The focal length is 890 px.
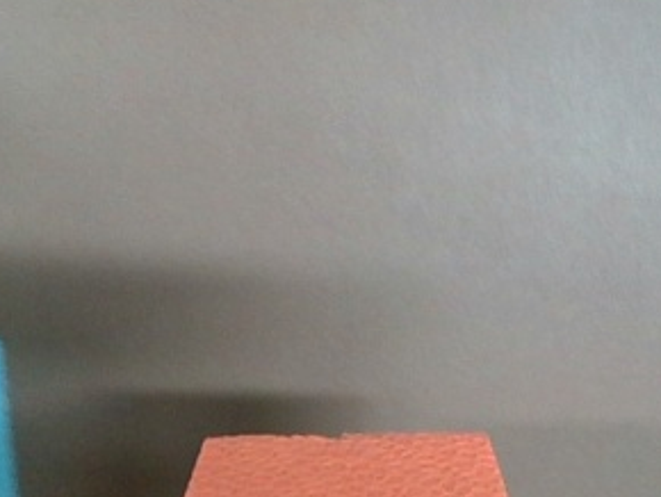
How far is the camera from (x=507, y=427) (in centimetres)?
28.2

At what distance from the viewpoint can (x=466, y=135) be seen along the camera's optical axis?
278 mm

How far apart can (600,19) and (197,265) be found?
0.488 feet

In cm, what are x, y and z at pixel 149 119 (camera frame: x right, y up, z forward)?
(-5.5, 3.9, 28.1)

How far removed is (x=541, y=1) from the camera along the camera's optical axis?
0.275 meters

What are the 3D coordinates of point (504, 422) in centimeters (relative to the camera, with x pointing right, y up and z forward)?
(5.7, -5.7, 28.2)

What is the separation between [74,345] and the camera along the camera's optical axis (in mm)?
285

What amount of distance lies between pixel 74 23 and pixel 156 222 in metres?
0.065

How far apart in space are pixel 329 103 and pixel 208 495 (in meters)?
0.154

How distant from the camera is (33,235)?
0.283 meters

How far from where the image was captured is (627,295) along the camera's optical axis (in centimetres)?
27.9

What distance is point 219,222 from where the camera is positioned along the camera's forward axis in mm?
282

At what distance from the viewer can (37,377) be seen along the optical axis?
28.5 cm

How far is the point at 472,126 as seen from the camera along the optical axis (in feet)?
0.912

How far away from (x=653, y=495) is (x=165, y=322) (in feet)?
0.556

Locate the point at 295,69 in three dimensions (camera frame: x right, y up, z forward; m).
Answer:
(-0.010, 0.055, 0.279)

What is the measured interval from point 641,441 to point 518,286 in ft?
0.218

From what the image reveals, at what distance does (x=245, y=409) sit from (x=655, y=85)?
16.7cm
